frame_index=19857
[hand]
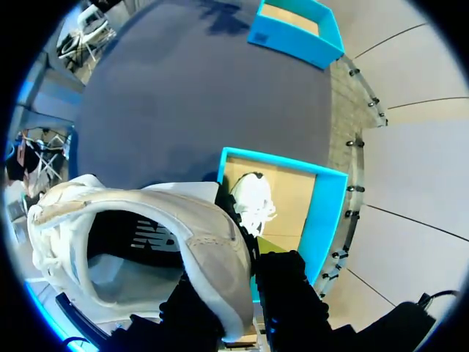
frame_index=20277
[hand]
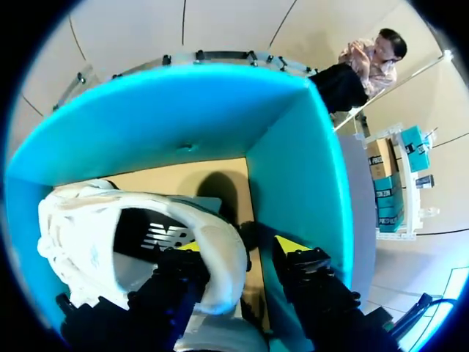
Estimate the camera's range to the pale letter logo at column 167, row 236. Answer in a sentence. The estimated depth of the pale letter logo at column 167, row 236 from the camera is 14.1 centimetres.
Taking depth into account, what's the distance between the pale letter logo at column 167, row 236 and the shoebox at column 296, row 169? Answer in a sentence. distance from the pale letter logo at column 167, row 236 to the shoebox at column 296, row 169 is roughly 14.2 centimetres
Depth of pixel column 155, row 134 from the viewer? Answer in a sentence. Pixel column 155, row 134 has a depth from the camera of 9.4 centimetres.
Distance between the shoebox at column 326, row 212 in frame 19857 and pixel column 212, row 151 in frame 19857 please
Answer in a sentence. The actual distance between the shoebox at column 326, row 212 in frame 19857 and pixel column 212, row 151 in frame 19857 is close to 35.3 centimetres.
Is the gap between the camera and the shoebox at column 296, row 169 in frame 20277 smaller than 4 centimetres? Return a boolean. False
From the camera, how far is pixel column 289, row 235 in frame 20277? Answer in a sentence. The range from the camera to pixel column 289, row 235 in frame 20277 is 11.5 centimetres.
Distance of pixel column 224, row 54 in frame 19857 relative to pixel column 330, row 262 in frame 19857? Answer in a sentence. Pixel column 330, row 262 in frame 19857 and pixel column 224, row 54 in frame 19857 sit about 216.3 centimetres from each other.
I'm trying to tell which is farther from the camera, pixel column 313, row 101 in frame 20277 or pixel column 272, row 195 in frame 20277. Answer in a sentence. As for pixel column 313, row 101 in frame 20277 and pixel column 272, row 195 in frame 20277, the farther away is pixel column 272, row 195 in frame 20277.
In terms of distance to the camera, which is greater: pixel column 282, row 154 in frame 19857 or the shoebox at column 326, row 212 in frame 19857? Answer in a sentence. When pixel column 282, row 154 in frame 19857 and the shoebox at column 326, row 212 in frame 19857 are compared by camera distance, the farther is pixel column 282, row 154 in frame 19857.
